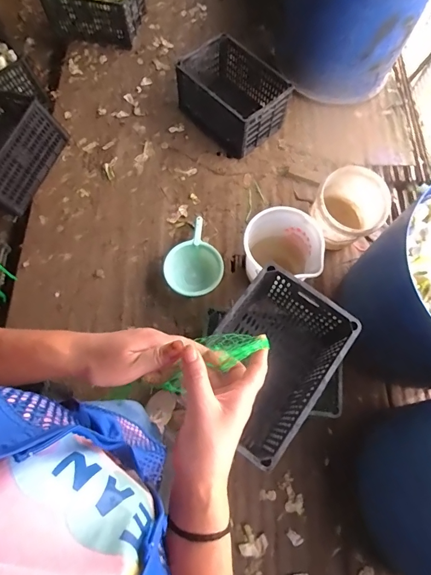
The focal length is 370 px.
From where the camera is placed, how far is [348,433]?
4.102 ft

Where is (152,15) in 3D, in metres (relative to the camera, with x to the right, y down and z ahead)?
(-0.350, -1.518, 2.043)

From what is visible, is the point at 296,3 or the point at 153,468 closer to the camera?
the point at 153,468

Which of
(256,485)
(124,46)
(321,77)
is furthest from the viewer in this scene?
(124,46)

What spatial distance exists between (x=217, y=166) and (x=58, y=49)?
1.234m

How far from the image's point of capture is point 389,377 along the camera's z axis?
130.8 cm

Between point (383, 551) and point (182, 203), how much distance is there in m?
1.405

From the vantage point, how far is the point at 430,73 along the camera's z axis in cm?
182.5

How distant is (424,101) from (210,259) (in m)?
1.514

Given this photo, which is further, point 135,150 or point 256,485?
point 135,150

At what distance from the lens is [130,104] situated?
1748 millimetres

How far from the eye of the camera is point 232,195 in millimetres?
1580

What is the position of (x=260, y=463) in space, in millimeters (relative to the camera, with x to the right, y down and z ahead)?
(102, 404, 839)

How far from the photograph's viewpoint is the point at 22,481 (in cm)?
21.0

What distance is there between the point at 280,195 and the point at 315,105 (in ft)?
2.039

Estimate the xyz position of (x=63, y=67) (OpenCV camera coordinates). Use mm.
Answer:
(-781, -1130, 1879)

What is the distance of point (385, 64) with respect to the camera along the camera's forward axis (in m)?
1.615

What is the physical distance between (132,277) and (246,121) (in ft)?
2.532

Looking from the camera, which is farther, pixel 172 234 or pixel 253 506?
pixel 172 234

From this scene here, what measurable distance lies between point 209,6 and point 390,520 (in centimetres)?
255.0

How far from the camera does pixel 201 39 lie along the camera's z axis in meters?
1.917

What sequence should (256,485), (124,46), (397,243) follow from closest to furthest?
(397,243)
(256,485)
(124,46)

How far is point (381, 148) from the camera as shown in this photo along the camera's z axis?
1.757 meters
